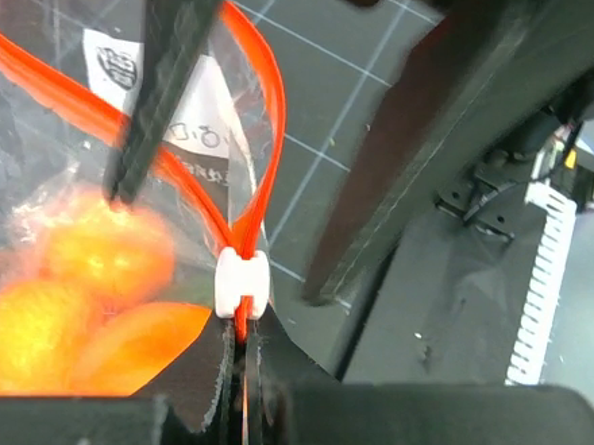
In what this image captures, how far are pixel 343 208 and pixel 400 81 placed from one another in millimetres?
32

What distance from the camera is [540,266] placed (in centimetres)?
42.7

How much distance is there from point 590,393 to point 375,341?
163 millimetres

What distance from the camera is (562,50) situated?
0.306 feet

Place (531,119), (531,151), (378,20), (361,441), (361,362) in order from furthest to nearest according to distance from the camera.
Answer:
(378,20), (531,151), (531,119), (361,362), (361,441)

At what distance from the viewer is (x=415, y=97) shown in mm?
111

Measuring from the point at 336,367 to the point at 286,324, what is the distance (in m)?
0.04

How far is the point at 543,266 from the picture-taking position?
0.43 metres

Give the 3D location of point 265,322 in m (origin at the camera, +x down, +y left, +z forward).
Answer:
(0.022, 0.007, 0.117)

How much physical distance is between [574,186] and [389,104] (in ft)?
1.36

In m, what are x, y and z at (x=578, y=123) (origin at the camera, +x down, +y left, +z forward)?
(-0.071, -0.202, 0.399)

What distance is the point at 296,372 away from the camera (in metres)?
0.09

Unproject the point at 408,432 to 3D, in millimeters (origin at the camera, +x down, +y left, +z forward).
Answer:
(13, -7, 33)

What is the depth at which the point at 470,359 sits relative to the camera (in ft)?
1.23

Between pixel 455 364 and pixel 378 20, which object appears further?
pixel 378 20

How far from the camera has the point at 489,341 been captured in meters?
0.39

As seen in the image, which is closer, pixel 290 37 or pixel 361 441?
pixel 361 441

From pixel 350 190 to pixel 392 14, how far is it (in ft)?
1.48

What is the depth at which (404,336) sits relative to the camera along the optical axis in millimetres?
371

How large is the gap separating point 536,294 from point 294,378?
0.38 metres

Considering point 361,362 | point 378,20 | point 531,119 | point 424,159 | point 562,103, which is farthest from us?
point 378,20

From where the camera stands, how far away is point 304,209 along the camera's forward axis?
15.73 inches

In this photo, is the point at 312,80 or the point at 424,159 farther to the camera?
the point at 312,80
